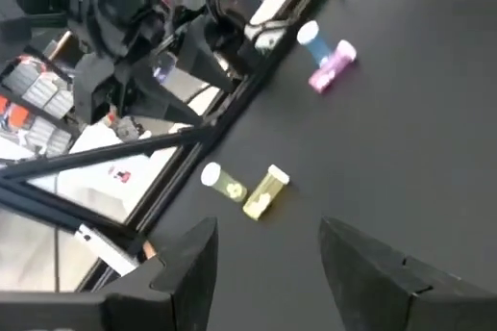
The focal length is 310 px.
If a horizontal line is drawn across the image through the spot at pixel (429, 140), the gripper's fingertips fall below it.
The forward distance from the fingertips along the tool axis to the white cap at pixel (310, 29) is 32.6 centimeters.
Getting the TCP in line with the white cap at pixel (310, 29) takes 7.8 centimeters right and 9.0 centimeters up.
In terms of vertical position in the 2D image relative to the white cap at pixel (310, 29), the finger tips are further down.
